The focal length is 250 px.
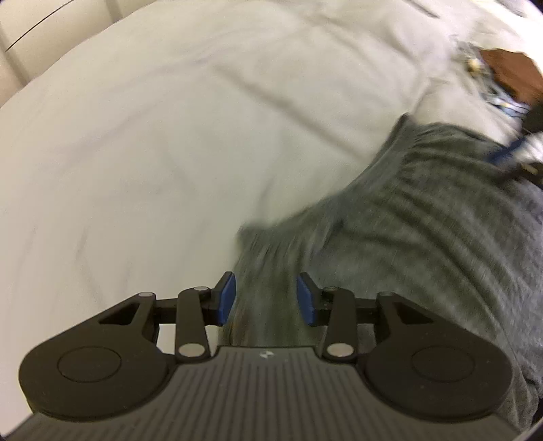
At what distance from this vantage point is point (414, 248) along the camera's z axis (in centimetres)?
17.7

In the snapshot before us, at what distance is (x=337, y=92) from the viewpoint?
0.307 metres

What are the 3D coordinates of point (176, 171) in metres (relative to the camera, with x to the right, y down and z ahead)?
(-0.098, -0.048, 0.247)

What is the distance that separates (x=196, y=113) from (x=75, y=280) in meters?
0.240

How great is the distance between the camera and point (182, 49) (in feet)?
1.233

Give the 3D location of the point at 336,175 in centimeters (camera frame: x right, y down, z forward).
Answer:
(6.8, -4.3, 24.7)

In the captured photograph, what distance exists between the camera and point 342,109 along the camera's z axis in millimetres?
292

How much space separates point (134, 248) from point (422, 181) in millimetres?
285

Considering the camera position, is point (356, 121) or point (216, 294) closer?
point (216, 294)

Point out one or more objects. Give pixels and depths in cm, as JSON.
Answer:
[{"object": "grey shorts", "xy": [424, 221], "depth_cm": 18.5}]

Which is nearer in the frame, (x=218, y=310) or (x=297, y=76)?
(x=218, y=310)

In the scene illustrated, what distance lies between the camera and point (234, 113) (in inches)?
11.34

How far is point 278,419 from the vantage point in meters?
0.039

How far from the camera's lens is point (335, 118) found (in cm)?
28.5

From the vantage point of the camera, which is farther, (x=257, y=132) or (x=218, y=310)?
(x=257, y=132)

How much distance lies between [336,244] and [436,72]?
42.9 centimetres

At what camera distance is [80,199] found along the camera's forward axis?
0.230m

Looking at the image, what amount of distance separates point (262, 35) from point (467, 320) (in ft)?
1.702
